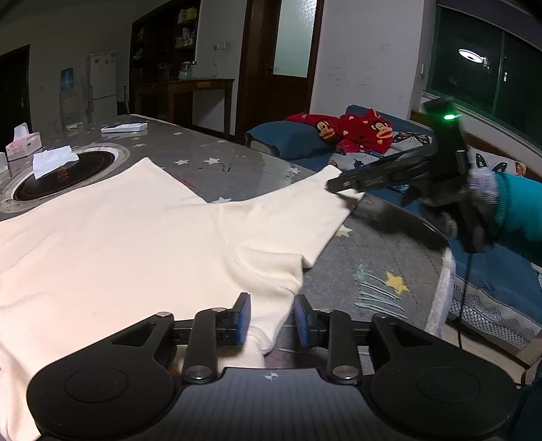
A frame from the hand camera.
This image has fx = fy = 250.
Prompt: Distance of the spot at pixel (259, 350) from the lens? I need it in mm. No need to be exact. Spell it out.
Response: One hundred forty millimetres

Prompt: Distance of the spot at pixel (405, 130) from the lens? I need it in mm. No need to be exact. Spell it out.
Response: One thousand three hundred thirty-two millimetres

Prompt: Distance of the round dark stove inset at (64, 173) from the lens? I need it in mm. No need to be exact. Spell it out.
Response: Three hundred fifty-three millimetres

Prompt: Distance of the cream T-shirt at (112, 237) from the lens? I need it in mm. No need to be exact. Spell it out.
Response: Two hundred six millimetres

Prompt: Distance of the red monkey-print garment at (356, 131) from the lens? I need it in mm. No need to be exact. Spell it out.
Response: One thousand three hundred sixty-six millimetres

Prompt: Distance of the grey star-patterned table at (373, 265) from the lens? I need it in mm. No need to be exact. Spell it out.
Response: Two hundred twenty-seven millimetres

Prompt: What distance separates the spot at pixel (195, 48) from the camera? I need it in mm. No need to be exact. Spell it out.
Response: Two thousand three hundred eleven millimetres

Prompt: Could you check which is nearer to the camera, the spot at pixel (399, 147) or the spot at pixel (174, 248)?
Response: The spot at pixel (174, 248)

